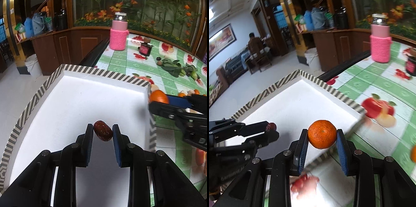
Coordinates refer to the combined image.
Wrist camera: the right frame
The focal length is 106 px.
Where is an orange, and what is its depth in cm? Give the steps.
Pixel: (322, 134)
Edges: (307, 134), (336, 134)
Size in pixels = 336 - 307 = 29 px
Actual size ≈ 3.1 cm
Depth = focal length · actual size / size in pixels = 106 · 3.1 / 29 = 11.3 cm
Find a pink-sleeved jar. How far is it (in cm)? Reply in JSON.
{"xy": [380, 49], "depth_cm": 28.9}
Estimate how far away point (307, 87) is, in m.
0.28
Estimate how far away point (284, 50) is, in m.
3.16
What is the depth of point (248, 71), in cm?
321.4
